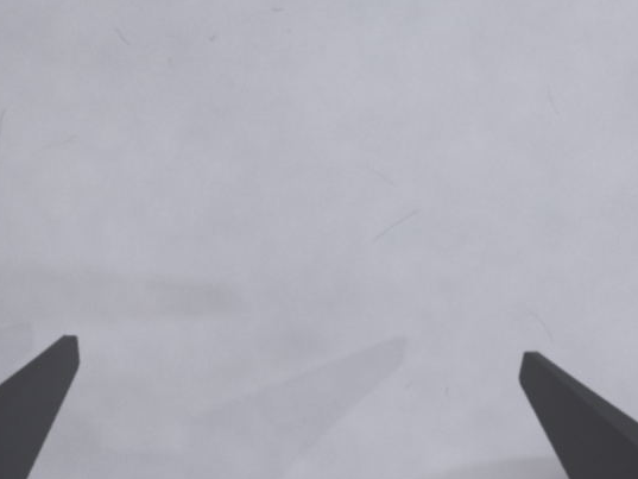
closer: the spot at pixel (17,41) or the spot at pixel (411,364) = The spot at pixel (17,41)
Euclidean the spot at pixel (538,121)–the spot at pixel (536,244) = 3.2 centimeters
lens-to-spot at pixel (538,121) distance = 14.3 centimeters
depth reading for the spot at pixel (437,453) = 17.3 centimeters
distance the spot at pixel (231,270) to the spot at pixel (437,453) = 8.5 centimeters
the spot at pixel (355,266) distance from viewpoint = 15.2 centimeters
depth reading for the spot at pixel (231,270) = 15.0 centimeters
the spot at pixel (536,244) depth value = 15.4 centimeters
